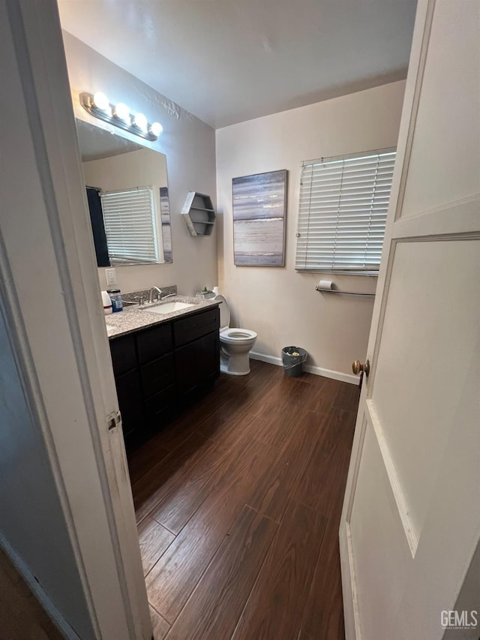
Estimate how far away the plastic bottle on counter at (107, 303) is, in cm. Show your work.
Endpoints: (105, 290), (108, 314)
True span: about 17.3 cm
Apparent span = sqrt((108 - 105)^2 + (314 - 290)^2) = 24 px
Focal length: about 250 px
Depth = focal length * true span / apparent span = 250 * 17.3 / 24 = 180.2 cm
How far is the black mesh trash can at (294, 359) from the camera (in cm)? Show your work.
Endpoints: (294, 346), (294, 377)
True span: about 33.0 cm
Apparent span = 377 - 346 = 31 px
Depth = focal length * true span / apparent span = 250 * 33.0 / 31 = 266.1 cm
